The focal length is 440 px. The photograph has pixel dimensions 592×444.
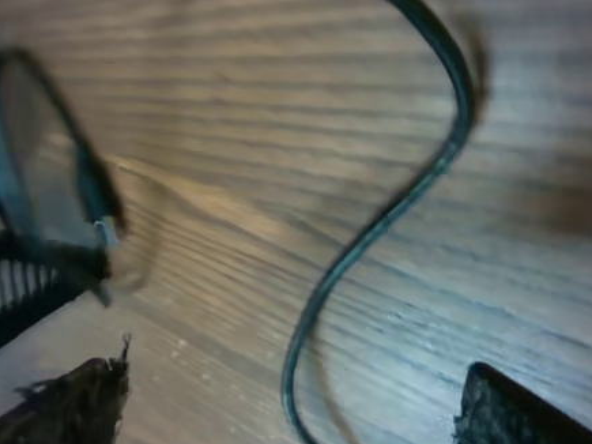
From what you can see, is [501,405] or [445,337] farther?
[445,337]

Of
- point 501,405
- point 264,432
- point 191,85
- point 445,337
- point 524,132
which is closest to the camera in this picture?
point 501,405

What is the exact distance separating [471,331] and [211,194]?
0.104m

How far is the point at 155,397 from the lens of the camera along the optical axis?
0.239m

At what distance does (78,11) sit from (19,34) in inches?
1.86

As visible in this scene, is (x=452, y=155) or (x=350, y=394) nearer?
(x=452, y=155)

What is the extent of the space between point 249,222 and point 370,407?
0.270ft

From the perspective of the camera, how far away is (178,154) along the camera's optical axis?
0.175 metres

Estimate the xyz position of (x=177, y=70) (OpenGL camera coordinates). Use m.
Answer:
(-0.044, 0.056, -0.163)

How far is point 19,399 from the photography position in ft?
1.132

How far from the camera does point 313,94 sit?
0.451 ft

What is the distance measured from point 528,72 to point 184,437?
0.232 metres

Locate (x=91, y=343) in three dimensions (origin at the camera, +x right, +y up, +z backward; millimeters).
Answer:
(-120, -71, -258)

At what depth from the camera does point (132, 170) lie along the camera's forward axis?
0.633ft

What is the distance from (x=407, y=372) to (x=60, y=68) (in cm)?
19.4

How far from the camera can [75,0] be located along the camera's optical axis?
0.180 meters

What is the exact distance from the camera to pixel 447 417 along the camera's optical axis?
0.485 feet

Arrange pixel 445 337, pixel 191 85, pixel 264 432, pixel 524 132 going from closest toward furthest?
pixel 524 132 → pixel 445 337 → pixel 191 85 → pixel 264 432

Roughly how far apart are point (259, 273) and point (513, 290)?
9.0 cm

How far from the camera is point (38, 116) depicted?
0.217 metres

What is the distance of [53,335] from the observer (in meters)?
0.280

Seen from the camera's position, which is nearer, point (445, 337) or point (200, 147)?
point (445, 337)

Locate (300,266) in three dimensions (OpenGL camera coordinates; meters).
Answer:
(0.002, -0.016, -0.161)
